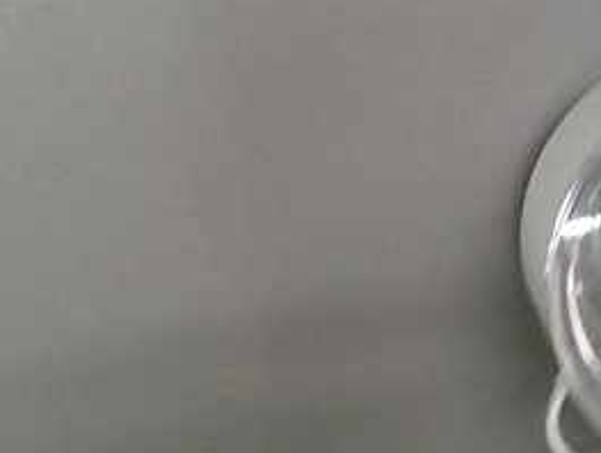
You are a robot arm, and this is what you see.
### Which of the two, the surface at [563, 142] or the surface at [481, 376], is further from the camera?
The surface at [481, 376]

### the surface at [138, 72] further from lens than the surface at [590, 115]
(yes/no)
Yes

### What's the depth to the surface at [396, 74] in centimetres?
59.2 cm

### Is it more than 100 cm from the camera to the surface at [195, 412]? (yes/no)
No

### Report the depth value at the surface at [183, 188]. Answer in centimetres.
63.3 cm

